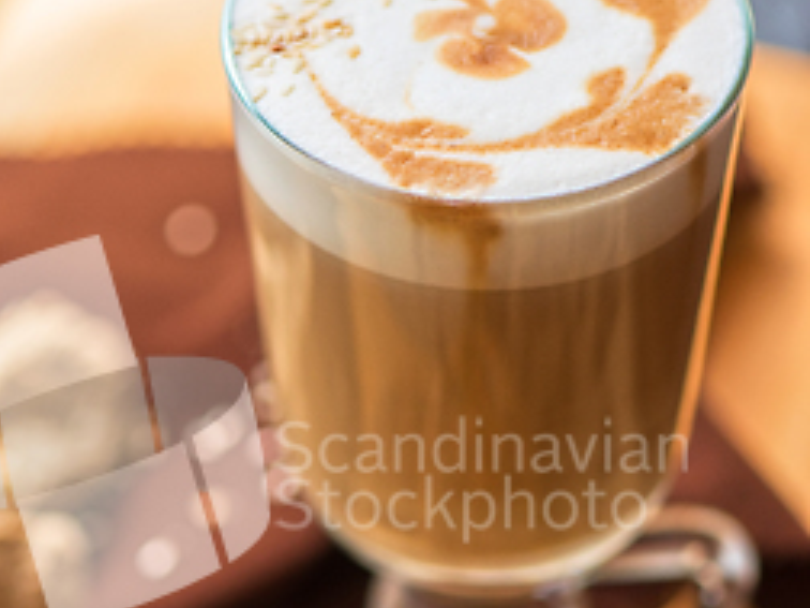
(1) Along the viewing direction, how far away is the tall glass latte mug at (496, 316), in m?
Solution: 0.350
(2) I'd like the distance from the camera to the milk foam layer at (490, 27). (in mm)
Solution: 347
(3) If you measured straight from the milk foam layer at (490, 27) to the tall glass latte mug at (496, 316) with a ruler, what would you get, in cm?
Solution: 4.0
